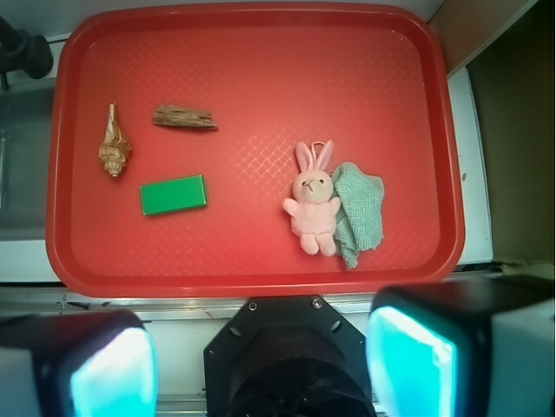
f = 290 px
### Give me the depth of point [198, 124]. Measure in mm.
277 mm

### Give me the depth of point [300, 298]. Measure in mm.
265 mm

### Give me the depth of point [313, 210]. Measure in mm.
260 mm

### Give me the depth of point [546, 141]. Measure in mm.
224 mm

